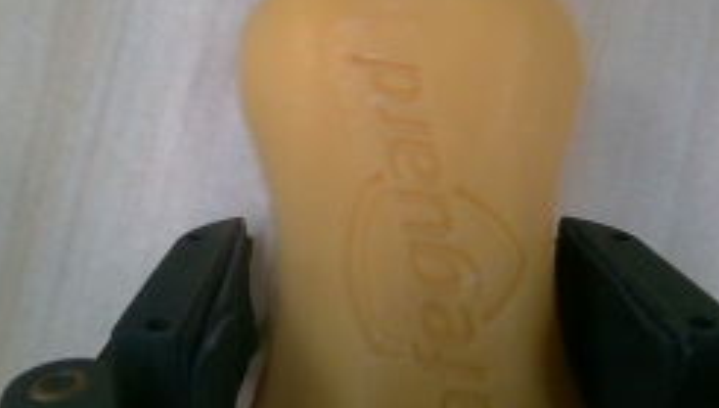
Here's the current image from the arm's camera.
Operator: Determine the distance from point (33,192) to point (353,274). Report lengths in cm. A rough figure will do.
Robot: 7 cm
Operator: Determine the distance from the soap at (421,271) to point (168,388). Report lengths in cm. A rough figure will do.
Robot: 3 cm
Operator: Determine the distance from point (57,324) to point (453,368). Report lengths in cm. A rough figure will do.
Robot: 7 cm
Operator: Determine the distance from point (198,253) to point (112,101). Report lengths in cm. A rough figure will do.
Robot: 4 cm
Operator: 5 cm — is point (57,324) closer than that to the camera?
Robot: no
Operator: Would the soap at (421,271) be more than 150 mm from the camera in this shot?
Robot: no
